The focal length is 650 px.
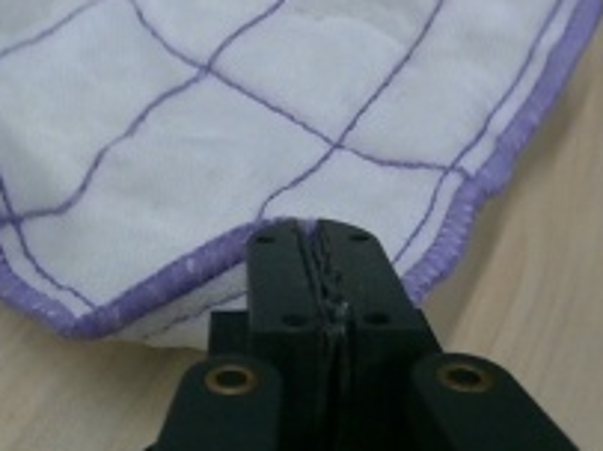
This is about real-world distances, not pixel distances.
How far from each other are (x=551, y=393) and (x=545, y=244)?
0.130 ft

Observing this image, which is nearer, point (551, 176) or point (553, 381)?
point (553, 381)

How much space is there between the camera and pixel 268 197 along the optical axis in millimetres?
160

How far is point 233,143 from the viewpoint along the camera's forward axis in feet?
0.542

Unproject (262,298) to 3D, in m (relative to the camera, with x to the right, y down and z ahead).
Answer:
(-0.005, 0.010, 0.084)

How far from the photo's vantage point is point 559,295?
16.2 centimetres

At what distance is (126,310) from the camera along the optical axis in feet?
0.356

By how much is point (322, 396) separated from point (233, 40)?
12.9 cm

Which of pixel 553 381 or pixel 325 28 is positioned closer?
pixel 553 381

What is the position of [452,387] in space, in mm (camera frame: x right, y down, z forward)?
(16, 17, 70)

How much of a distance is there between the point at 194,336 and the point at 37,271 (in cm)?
3.8

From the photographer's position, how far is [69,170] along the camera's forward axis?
0.154 m

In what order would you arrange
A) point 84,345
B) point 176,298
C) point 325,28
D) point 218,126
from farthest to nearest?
point 325,28, point 218,126, point 84,345, point 176,298

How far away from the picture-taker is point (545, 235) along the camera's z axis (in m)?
0.171

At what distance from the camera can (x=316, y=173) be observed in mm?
165

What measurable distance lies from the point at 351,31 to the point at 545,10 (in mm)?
58

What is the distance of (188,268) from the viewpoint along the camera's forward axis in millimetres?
111

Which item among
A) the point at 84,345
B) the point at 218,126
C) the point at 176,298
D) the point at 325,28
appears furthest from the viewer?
the point at 325,28

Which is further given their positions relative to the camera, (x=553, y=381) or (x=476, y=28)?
(x=476, y=28)

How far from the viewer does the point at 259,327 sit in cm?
7.8

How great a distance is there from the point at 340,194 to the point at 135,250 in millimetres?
54

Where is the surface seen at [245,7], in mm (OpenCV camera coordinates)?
(-17, -64, 190)

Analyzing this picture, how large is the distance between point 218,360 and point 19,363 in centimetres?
7.9
